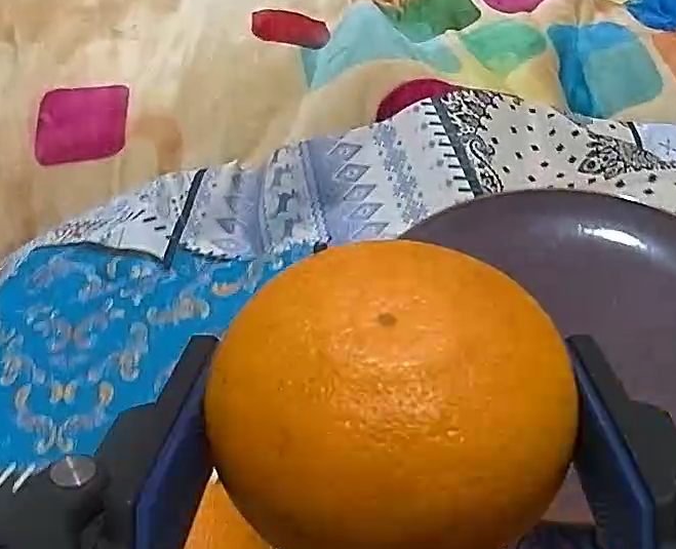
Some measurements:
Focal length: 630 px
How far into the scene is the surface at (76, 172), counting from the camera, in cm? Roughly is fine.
Its depth is about 51 centimeters.

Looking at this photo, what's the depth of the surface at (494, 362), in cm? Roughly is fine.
9 centimeters from the camera.

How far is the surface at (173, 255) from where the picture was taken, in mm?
Estimated at 439 millimeters.

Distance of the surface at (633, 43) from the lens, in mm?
Estimated at 577 millimeters.

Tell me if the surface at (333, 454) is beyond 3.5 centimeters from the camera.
yes

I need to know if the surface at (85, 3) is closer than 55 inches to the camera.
yes

